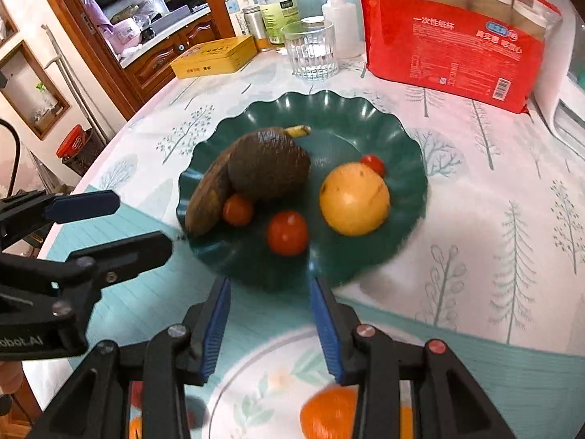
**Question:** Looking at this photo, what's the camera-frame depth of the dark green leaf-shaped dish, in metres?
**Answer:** 0.253

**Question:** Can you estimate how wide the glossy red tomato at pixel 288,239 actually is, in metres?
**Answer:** 0.031

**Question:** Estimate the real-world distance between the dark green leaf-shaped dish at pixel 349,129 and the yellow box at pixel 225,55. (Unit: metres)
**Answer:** 0.311

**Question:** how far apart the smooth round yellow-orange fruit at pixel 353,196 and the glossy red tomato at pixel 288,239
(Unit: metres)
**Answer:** 0.057

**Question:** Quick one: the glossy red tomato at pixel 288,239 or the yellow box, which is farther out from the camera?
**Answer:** yellow box

